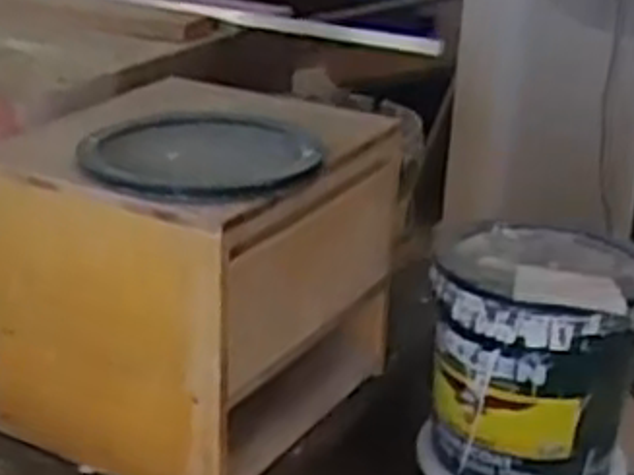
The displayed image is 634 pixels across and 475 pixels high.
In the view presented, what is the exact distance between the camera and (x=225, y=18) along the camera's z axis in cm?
204.5

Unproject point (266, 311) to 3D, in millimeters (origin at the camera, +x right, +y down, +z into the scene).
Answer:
(-63, 90, 1405)

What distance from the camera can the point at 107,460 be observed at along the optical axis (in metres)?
1.557

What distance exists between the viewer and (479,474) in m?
1.640

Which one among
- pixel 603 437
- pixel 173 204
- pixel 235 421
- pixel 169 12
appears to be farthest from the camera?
pixel 169 12

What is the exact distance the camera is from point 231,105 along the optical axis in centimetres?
161.6

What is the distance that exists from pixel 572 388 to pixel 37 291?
71.3 centimetres

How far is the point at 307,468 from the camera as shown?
197.3 cm

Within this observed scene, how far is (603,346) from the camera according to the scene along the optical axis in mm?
1522

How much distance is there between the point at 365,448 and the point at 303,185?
792mm

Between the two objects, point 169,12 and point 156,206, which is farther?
point 169,12

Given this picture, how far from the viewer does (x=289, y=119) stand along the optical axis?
1571 mm

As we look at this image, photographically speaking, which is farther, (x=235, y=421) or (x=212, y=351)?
(x=235, y=421)

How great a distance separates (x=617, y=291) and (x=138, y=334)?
0.623m

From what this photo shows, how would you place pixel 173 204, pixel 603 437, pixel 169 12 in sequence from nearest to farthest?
pixel 173 204
pixel 603 437
pixel 169 12

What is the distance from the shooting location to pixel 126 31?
7.046 ft

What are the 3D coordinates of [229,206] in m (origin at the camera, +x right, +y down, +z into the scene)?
(-0.098, -0.035, 1.278)

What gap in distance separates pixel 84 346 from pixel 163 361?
12.9 cm

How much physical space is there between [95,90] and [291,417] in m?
0.641

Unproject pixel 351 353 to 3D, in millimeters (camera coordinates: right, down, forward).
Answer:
(47, 161, 1597)

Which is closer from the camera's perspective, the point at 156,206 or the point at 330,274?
the point at 156,206

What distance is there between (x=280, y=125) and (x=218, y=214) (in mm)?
266

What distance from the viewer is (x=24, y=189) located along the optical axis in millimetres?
1412
